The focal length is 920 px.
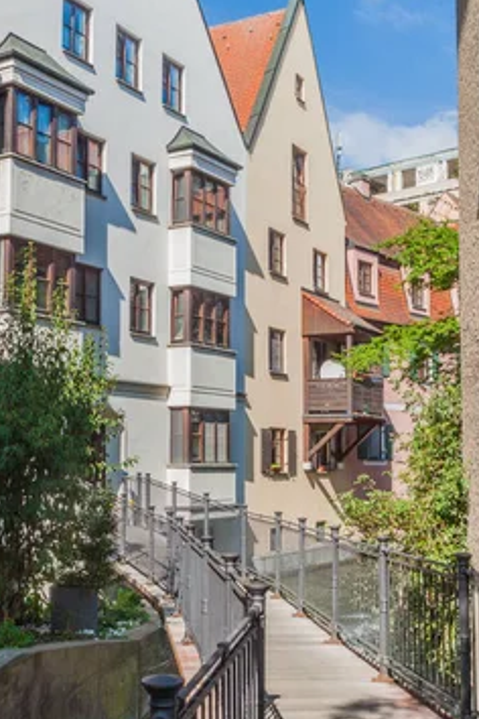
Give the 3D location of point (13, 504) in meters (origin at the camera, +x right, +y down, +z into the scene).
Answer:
(-2.16, 1.39, 8.65)

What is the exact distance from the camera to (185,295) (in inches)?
994

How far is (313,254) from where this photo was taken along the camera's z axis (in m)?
33.0

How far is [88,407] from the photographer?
9.84 meters

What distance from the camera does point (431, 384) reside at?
19623mm

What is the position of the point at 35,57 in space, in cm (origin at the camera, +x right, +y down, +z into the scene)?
(-442, -652, 1993)

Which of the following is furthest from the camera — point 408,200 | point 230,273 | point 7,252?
point 408,200

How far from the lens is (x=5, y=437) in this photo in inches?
330

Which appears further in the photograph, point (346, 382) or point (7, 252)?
point (346, 382)

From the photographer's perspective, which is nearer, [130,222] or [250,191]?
[130,222]

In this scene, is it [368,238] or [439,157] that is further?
[439,157]

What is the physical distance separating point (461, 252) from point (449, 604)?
5510 mm

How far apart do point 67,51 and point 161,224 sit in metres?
5.25

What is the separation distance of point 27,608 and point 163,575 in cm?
491

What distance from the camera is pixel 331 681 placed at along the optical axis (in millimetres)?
9410

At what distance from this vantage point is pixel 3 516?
28.4ft

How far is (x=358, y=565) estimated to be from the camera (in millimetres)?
11401

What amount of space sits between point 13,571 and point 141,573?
20.4ft

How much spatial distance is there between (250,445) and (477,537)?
59.3ft

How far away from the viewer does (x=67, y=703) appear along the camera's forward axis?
709cm

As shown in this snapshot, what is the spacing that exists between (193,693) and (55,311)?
37.5ft

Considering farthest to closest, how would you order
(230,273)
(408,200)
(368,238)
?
(408,200) → (368,238) → (230,273)

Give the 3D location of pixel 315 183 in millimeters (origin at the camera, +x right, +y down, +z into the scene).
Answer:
(2692, -6254, 33363)
